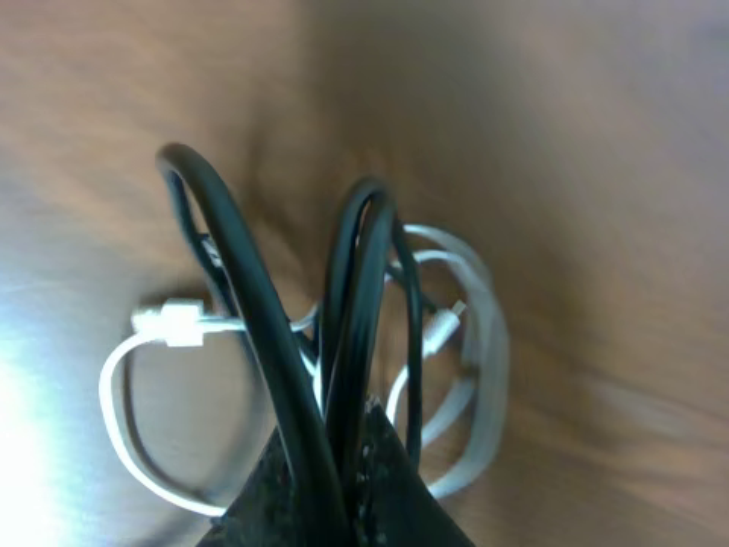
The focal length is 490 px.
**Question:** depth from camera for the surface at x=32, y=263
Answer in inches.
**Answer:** The camera is 6.4 inches from the surface at x=32, y=263.

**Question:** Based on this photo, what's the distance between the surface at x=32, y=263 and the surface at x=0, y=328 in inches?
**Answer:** Somewhere around 1.0 inches.

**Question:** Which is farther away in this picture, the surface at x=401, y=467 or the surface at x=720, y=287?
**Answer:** Farther: the surface at x=720, y=287

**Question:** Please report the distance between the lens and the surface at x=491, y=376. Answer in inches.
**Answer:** I'd estimate 10.0 inches.

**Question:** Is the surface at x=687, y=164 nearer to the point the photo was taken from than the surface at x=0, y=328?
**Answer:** no

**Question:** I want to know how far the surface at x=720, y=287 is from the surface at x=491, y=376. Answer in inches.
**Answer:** I'd say 7.4 inches.

